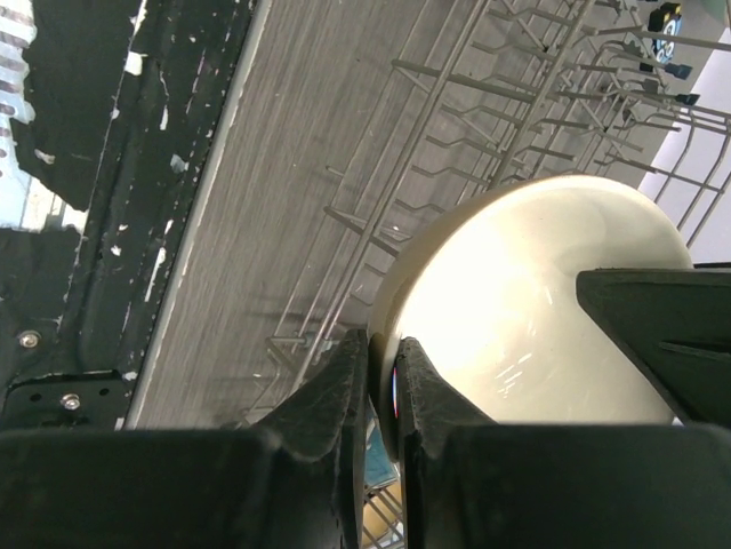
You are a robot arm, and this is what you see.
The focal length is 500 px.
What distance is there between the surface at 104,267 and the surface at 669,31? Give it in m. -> About 0.673 m
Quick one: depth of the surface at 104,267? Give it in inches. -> About 12.7 in
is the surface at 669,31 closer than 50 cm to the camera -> Nope
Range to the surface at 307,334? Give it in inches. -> About 18.5 in
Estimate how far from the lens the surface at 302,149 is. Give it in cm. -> About 37.3 cm
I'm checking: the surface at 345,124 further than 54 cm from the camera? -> Nope
